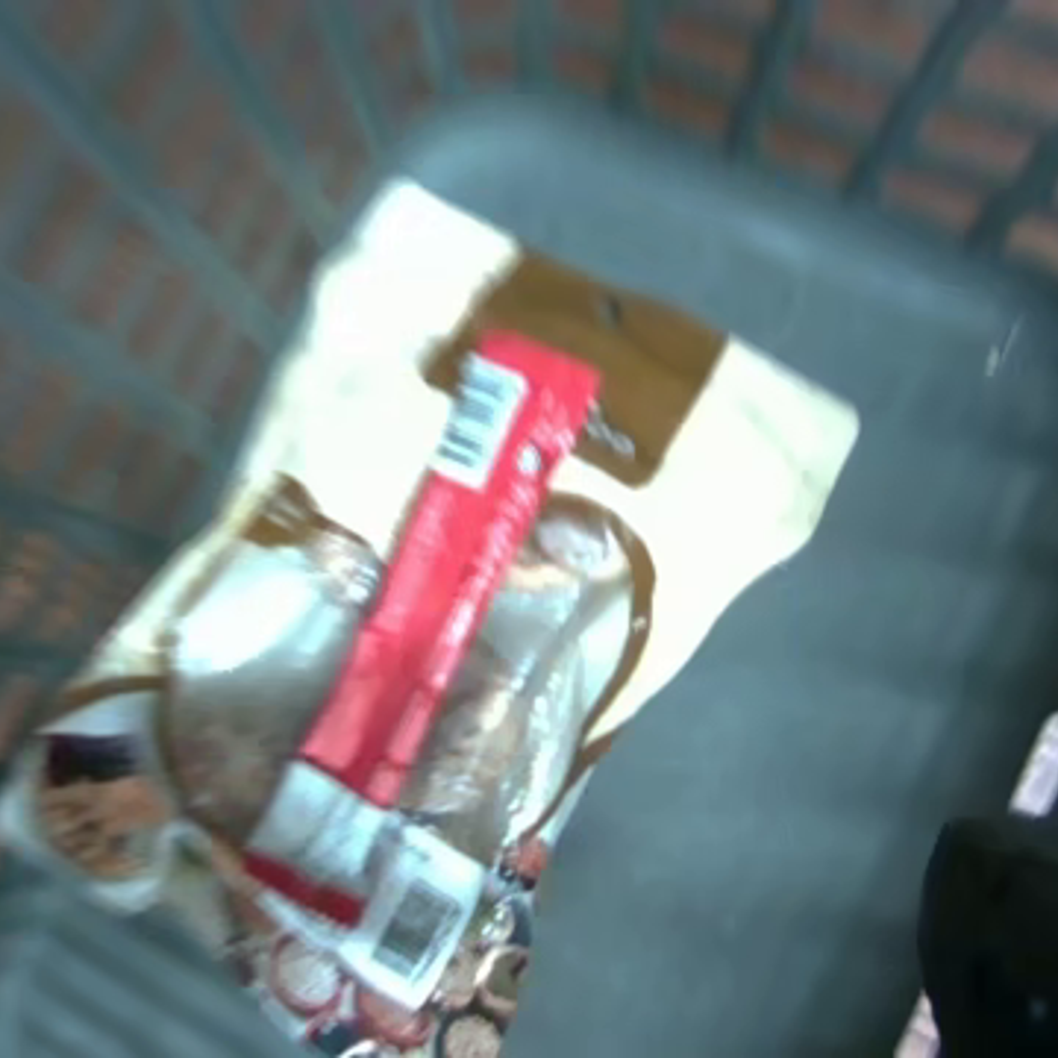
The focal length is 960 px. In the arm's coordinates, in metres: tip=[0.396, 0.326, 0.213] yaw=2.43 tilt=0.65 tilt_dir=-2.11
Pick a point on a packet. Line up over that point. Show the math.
Packet: at (689, 483)
Where the gripper would land: (477, 772)
Offset right in the picture ~ 0.057 m
Offset up in the picture ~ 0.076 m
Picture right, in the arm's axes = (cos(yaw), sin(yaw)) = (cos(2.43), sin(2.43)) = (-0.757, 0.653)
Picture up, in the arm's axes = (-sin(yaw), cos(yaw)) = (-0.653, -0.757)
Move = offset right * picture right + offset up * picture up = 0.057 * (-0.757, 0.653) + 0.076 * (-0.653, -0.757) = (-0.093, -0.020) m
Goal = tip + move = (0.396, 0.326) + (-0.093, -0.020) = (0.303, 0.306) m
Distance to move = sqrt((-0.093)**2 + (-0.020)**2) = 0.095 m
Lined up before the move (within 0.02 m)? 0.095 >= 0.02, so no
